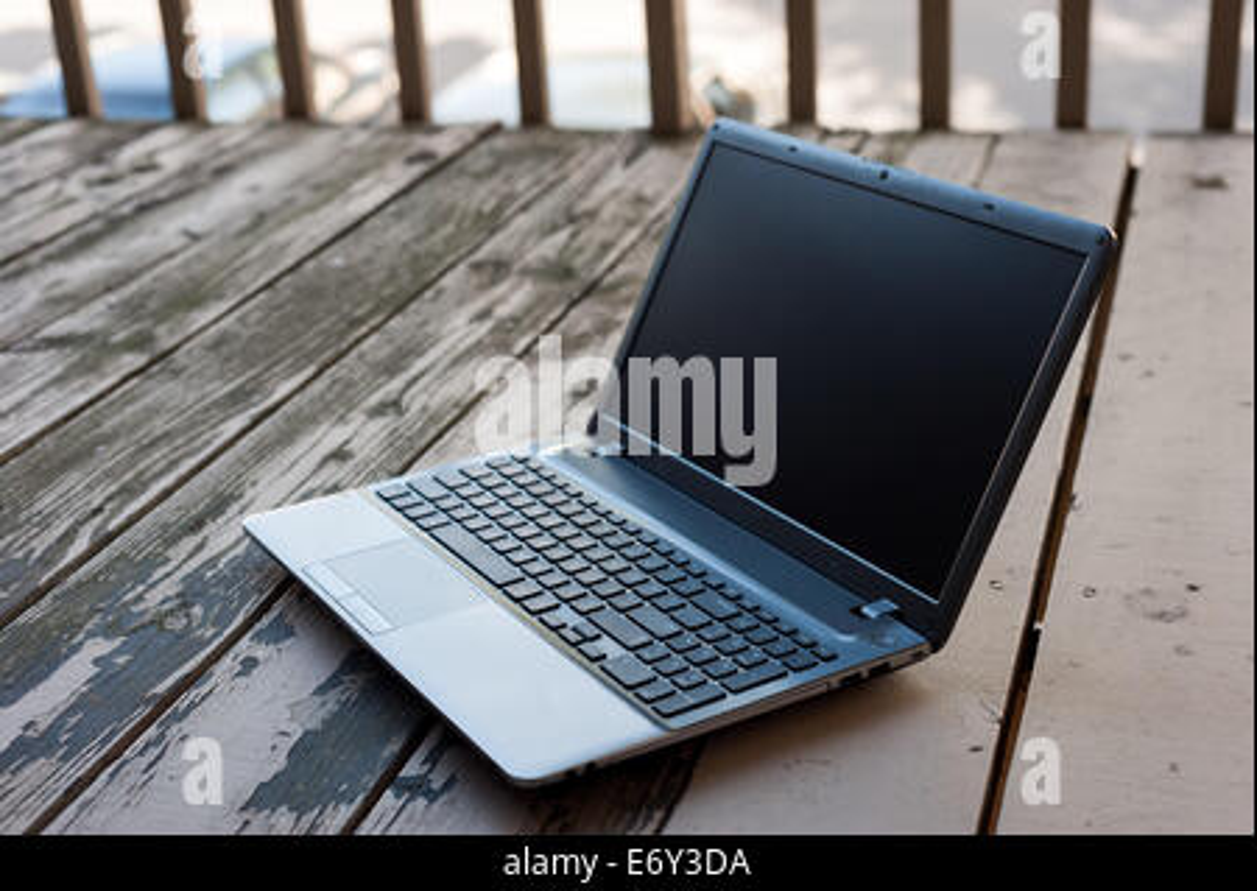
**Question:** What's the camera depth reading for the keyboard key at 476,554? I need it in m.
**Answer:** 1.49

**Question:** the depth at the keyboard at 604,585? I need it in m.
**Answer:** 1.45

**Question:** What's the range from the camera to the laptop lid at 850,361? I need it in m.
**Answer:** 1.45

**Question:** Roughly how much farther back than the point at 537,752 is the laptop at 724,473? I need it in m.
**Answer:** 0.21

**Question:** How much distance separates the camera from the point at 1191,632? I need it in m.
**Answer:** 1.46

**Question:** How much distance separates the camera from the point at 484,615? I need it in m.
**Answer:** 1.43

